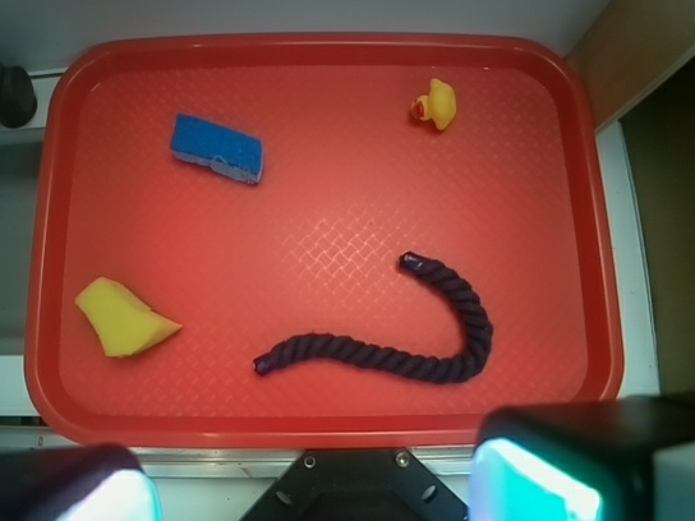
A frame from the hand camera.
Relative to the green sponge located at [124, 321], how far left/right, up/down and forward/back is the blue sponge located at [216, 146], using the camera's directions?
2.0 inches right, then 4.6 inches up, then 0.9 inches forward
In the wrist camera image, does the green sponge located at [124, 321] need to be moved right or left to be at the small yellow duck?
Right
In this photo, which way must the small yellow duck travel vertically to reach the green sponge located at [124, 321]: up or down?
Down
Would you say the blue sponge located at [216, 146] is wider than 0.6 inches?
Yes
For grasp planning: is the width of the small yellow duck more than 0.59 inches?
Yes
